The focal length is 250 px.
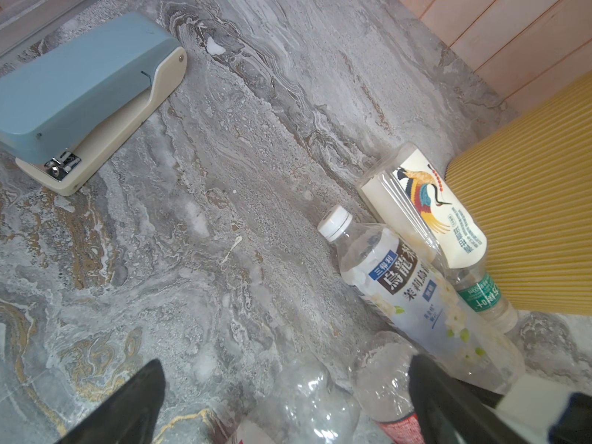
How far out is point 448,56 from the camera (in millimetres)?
429

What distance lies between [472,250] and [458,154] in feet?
0.529

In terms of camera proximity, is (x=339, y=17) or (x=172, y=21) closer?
(x=172, y=21)

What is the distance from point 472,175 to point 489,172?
0.74 inches

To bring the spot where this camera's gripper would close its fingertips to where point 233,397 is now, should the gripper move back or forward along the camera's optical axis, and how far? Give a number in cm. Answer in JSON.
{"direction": "forward", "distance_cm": 10.0}

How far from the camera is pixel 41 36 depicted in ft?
0.689

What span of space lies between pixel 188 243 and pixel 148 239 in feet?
0.100

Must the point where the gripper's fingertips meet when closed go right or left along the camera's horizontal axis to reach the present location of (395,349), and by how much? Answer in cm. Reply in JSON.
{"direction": "right", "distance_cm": 8.2}

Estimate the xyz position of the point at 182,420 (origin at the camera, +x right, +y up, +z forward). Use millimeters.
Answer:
(-84, -138, 177)

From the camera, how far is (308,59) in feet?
1.029

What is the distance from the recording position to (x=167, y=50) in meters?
0.205

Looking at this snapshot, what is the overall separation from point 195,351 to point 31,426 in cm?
10.3

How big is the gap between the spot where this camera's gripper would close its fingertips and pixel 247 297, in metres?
0.130

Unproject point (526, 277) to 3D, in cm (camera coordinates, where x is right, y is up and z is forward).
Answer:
(22.9, -5.2, 25.6)

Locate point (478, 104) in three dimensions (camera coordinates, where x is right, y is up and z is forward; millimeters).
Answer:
(298, 178, 424)

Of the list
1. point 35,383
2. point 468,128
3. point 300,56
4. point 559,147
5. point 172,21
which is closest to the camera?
point 35,383

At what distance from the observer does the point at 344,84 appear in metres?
0.325

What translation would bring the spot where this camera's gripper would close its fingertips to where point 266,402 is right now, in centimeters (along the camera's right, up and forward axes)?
(-2.0, -8.5, 10.7)

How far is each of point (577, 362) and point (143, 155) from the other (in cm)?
58.5

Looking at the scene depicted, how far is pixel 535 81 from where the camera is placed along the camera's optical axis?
17.76 inches

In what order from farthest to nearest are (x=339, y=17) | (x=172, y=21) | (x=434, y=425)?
(x=339, y=17)
(x=172, y=21)
(x=434, y=425)

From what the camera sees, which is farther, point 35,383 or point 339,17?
point 339,17

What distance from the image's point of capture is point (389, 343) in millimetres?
204

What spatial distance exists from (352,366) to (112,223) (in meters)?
0.241

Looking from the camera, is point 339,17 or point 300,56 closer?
point 300,56

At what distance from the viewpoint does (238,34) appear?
285mm

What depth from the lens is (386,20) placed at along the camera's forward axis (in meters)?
0.393
